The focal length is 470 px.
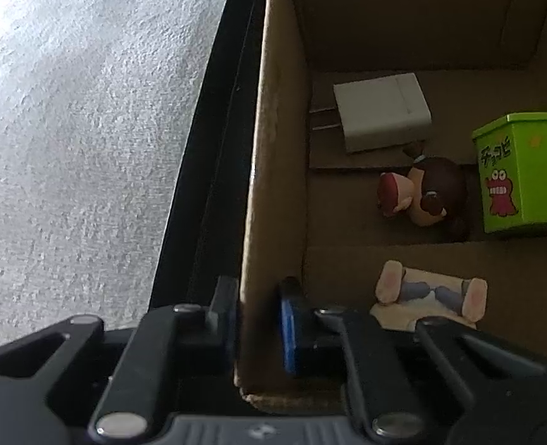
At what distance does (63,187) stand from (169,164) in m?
0.076

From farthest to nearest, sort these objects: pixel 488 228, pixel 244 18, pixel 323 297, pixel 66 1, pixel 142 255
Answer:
pixel 66 1, pixel 244 18, pixel 142 255, pixel 323 297, pixel 488 228

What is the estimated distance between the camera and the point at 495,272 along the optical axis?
19.7cm

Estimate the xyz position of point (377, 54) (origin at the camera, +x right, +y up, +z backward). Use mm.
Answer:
(58, 91, -242)

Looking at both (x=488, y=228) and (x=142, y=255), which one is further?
(x=142, y=255)

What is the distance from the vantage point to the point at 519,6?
19.7cm

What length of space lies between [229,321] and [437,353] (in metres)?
0.050

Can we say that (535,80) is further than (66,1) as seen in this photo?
No

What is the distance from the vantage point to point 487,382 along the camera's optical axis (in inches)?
2.73

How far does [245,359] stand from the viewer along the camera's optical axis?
0.127 m

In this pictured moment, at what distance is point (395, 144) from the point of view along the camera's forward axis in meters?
0.230

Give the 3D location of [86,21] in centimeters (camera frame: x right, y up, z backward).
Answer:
(-16.4, 17.3, -36.1)

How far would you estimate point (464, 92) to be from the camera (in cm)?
23.9

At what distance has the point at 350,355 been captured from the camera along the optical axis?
84 mm

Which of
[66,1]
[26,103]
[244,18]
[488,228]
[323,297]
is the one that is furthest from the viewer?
[66,1]

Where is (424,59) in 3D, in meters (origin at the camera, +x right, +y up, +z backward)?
(0.085, 0.089, -0.242)

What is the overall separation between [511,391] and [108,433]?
0.061 metres

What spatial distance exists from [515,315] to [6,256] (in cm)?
29.4

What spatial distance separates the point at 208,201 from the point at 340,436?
0.638ft

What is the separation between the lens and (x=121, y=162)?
0.920 feet

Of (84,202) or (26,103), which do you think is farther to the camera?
(26,103)

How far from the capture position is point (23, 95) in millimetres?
334

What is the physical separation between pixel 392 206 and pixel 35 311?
0.209 meters
